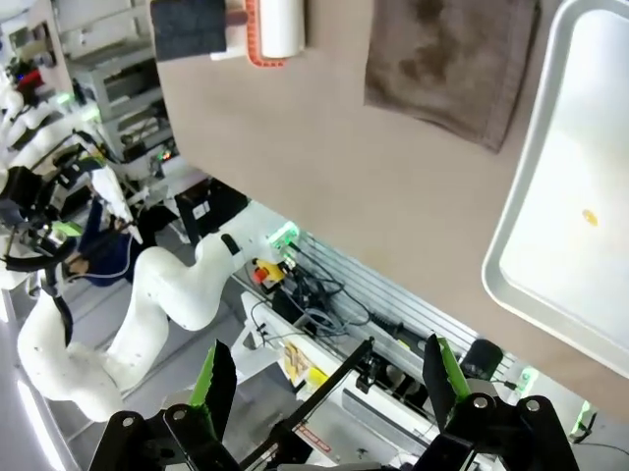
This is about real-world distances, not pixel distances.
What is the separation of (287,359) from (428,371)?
114.5 cm

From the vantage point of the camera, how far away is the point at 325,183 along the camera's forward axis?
54.5cm

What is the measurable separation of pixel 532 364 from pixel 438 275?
0.660 ft

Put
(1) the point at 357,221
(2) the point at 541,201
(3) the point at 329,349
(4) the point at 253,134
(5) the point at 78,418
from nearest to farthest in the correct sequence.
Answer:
(2) the point at 541,201 → (1) the point at 357,221 → (4) the point at 253,134 → (3) the point at 329,349 → (5) the point at 78,418

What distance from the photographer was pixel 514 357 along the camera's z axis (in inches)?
25.32

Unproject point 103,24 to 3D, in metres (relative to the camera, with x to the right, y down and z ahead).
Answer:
(-1.172, -1.220, 1.489)

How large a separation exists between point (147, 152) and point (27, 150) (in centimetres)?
78.8

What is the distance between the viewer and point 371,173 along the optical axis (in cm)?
46.8

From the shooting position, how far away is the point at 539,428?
0.074 m

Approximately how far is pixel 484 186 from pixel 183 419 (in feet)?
1.213

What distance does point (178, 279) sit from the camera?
0.741m

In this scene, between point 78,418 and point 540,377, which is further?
point 78,418

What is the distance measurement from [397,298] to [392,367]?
291mm

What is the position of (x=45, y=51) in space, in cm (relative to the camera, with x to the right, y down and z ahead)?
(-142.4, -101.7, 132.0)

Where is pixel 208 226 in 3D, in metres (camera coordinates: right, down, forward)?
(-0.675, -0.108, 2.239)

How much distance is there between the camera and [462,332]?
0.728m

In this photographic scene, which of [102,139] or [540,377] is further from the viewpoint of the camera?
[102,139]

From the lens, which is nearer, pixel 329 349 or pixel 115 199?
pixel 329 349

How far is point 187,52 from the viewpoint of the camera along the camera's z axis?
367mm

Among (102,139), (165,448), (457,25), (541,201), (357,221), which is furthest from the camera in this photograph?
(102,139)

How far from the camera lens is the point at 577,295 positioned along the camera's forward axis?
0.335 meters

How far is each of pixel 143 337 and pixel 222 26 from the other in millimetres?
643

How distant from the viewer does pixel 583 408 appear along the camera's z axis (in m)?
0.498
